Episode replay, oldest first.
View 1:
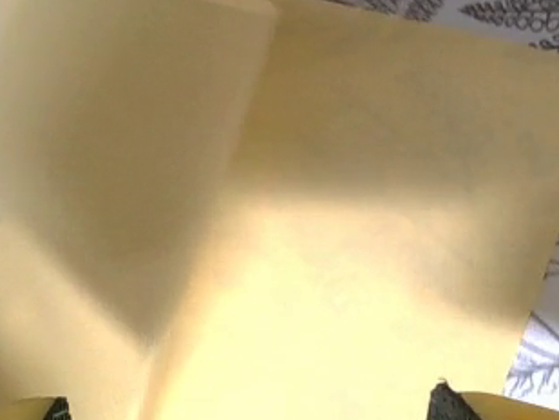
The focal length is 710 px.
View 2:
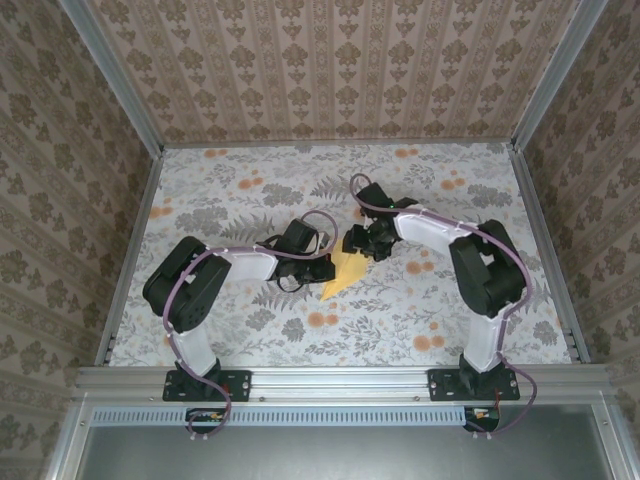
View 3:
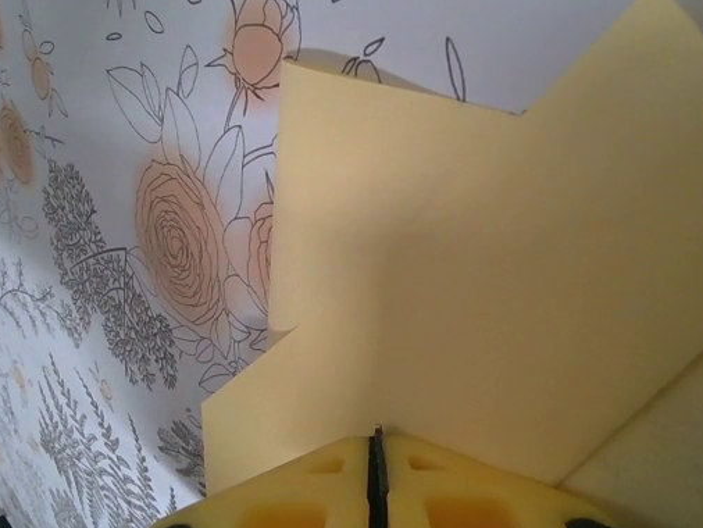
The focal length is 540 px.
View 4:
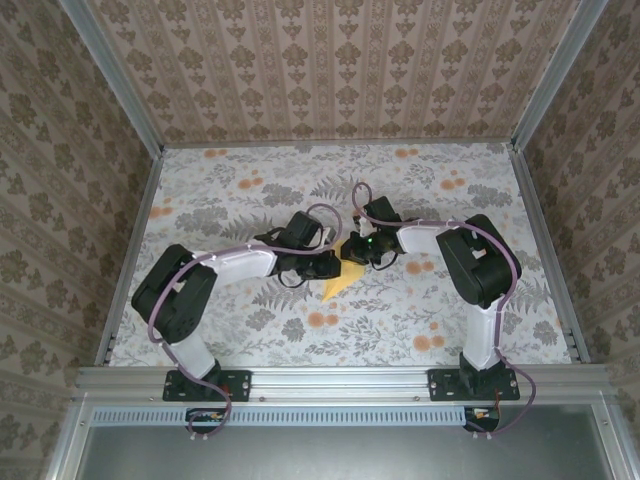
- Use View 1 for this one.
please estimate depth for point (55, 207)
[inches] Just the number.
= 5
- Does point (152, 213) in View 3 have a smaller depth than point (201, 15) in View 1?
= nope
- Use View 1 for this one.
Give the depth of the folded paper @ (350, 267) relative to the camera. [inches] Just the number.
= 5
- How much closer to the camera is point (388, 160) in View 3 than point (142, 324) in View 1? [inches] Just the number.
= 2
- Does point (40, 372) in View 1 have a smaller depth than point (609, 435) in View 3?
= nope
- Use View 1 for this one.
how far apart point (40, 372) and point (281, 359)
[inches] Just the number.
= 2
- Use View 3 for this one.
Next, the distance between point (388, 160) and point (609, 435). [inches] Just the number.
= 2
